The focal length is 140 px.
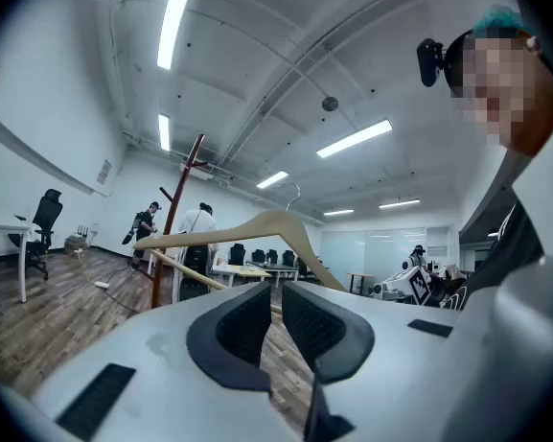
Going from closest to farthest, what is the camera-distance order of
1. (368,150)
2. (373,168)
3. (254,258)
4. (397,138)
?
(397,138) < (368,150) < (373,168) < (254,258)

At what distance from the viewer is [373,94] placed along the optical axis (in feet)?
5.026

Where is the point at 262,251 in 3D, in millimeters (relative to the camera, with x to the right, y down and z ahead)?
(-493, 1067, 4945)

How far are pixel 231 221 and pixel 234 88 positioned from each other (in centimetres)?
366.9

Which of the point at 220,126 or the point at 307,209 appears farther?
the point at 307,209

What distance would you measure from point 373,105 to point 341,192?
11.390 ft

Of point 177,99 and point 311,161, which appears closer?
point 177,99

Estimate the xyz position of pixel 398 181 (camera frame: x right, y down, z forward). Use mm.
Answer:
(3673, -1125, 3530)

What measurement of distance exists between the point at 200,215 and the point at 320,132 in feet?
8.923

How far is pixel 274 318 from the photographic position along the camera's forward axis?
215.5 cm

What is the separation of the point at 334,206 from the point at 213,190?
4810mm

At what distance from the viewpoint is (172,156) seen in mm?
3514

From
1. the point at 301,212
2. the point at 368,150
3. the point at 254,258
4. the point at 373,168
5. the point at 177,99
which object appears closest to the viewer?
the point at 177,99

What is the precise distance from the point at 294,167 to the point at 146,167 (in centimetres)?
434.3

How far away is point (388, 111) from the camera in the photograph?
1.715 meters

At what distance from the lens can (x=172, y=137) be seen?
2865 millimetres

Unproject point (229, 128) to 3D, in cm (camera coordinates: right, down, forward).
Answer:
(-99.8, -195.7, 264.5)

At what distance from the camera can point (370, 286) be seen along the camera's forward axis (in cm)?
420.1

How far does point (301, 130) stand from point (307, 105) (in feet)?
2.017

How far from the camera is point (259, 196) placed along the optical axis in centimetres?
470.9

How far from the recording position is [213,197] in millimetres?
4275

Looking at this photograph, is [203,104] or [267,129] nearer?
[203,104]

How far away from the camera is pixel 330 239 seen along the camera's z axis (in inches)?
230.54
